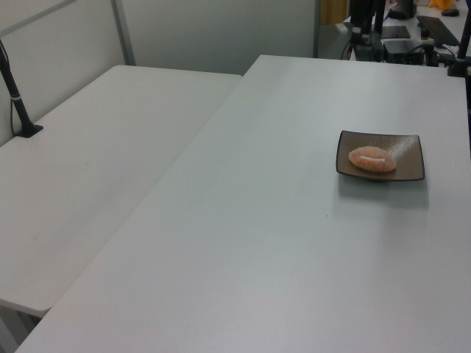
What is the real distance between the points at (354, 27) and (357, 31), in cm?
1.1
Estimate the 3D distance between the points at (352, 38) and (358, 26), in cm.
2.8
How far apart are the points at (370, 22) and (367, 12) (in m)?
0.092
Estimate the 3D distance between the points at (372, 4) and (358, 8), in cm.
4.6
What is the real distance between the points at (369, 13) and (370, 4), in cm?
2.1
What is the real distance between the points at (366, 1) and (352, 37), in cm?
8.0
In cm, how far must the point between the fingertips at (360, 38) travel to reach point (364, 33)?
4.3
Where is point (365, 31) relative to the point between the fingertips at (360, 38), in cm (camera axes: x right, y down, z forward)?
2.0, -2.6, 2.9
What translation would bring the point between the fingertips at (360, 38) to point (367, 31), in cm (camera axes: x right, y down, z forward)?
2.4, -2.4, 2.8
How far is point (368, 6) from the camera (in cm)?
92.5
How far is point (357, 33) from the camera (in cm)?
93.2
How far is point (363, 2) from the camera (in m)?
0.886
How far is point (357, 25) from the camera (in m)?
0.910
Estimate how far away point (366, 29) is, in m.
1.015
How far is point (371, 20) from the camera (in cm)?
100.2
